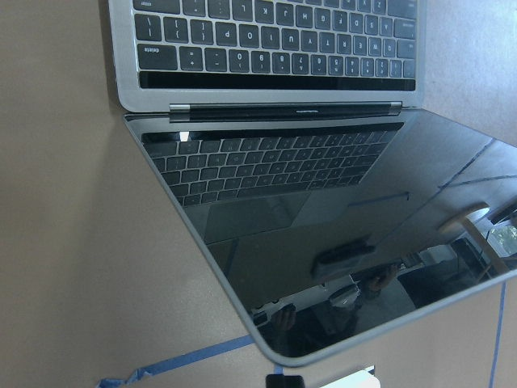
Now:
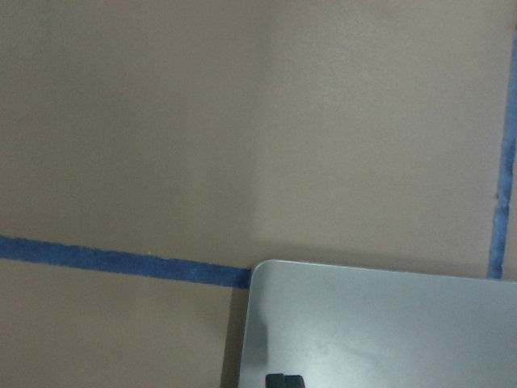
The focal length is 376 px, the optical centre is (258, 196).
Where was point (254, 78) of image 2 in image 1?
out of view
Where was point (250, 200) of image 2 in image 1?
out of view
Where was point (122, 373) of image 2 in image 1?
out of view
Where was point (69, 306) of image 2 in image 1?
out of view
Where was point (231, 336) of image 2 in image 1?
out of view
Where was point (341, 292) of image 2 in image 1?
out of view
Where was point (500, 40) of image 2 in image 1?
out of view
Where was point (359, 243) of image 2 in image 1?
out of view
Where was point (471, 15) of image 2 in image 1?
out of view
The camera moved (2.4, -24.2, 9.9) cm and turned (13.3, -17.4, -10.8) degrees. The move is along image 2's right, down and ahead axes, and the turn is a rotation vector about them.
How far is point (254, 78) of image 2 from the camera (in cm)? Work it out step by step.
Match in image 1: out of view, so can't triangulate
Estimated depth ≈ 18.8 cm
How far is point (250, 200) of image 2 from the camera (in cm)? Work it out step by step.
Match in image 1: out of view, so can't triangulate
Estimated depth ≈ 18.7 cm
